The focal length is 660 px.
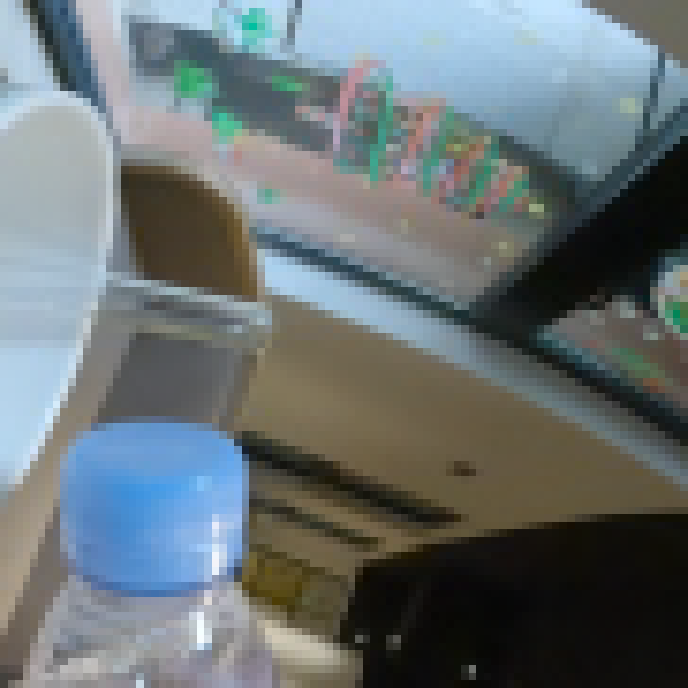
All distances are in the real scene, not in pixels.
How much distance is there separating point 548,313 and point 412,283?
0.38m

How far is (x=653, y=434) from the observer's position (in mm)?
1823

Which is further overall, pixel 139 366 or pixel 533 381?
pixel 533 381

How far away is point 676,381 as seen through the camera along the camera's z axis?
159.4 centimetres

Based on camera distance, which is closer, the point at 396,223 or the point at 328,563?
the point at 396,223

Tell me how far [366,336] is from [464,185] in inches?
25.97

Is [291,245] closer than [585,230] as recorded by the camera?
No

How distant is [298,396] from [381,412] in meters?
0.37

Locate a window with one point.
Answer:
(442, 64)

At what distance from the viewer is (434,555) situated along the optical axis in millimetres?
4588

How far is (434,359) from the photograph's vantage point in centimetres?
179.3

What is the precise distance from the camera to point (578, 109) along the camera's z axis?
3.071ft

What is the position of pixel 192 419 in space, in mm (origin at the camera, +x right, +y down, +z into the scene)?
(-325, 161, 1395)

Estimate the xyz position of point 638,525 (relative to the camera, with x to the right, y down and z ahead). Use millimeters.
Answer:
(1308, 657, 2564)

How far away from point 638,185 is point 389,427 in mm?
1780

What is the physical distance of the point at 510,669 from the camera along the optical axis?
316.0 centimetres

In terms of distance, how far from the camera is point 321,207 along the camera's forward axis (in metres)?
1.53

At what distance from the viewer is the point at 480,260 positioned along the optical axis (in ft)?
4.96
